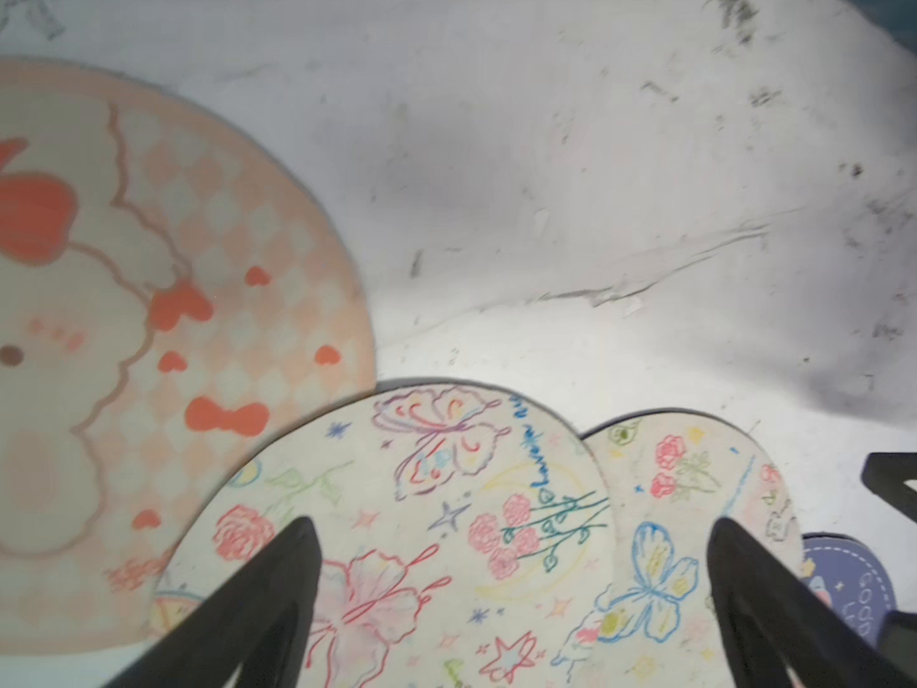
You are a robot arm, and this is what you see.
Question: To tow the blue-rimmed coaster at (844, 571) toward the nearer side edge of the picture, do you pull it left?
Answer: no

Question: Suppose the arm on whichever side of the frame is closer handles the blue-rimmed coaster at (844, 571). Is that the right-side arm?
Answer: yes

